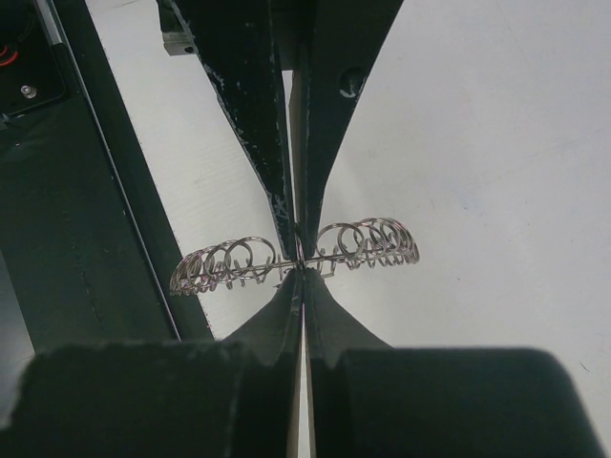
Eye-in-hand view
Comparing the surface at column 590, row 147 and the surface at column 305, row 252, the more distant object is the surface at column 590, row 147.
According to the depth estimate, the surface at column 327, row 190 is 40.0 cm from the camera.
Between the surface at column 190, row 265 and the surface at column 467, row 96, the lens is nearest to the surface at column 190, row 265.
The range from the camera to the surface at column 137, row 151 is 39.6 cm.
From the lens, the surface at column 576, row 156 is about 41.8 cm away.
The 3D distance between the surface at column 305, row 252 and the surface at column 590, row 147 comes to 43.3 cm.
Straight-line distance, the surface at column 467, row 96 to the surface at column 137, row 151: 37.0 cm.
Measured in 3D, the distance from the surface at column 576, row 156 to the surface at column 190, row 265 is 44.4 cm.
